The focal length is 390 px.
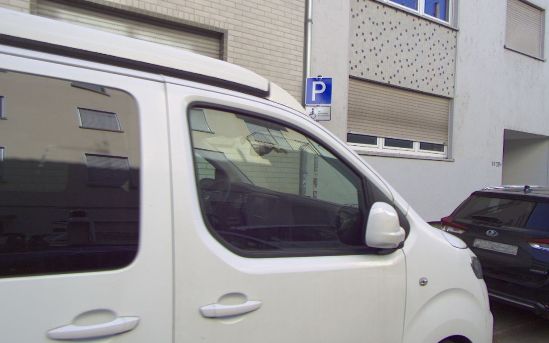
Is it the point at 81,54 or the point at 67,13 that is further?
the point at 81,54

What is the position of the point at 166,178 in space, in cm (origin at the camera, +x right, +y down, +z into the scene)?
(-31, 2, 109)

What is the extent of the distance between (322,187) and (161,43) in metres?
0.88

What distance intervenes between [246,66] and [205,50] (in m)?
0.24

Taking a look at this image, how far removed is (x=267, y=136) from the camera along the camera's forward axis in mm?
1586

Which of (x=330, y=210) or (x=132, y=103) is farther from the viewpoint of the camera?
(x=330, y=210)

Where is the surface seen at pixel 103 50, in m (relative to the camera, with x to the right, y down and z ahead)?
(-0.58, -0.39, 1.29)

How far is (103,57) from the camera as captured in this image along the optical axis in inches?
42.8

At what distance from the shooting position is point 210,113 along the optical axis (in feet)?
4.80

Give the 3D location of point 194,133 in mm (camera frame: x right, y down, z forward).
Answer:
(-292, -133, 1409)

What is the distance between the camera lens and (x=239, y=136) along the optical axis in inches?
60.5

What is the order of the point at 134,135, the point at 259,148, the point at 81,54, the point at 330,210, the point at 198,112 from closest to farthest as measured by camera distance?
the point at 134,135, the point at 81,54, the point at 198,112, the point at 259,148, the point at 330,210

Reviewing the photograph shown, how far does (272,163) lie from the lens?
5.15ft

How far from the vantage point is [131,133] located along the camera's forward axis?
1293 mm

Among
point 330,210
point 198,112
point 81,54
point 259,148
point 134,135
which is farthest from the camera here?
point 330,210

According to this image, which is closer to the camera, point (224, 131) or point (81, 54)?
point (81, 54)

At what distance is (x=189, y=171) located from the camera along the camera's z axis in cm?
136

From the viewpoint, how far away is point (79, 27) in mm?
1081

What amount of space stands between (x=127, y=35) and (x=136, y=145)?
1.19ft

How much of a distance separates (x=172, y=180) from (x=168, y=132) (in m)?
0.13

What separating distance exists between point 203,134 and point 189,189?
0.21 m

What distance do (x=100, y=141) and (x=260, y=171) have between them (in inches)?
23.4

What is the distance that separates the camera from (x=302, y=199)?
1619mm
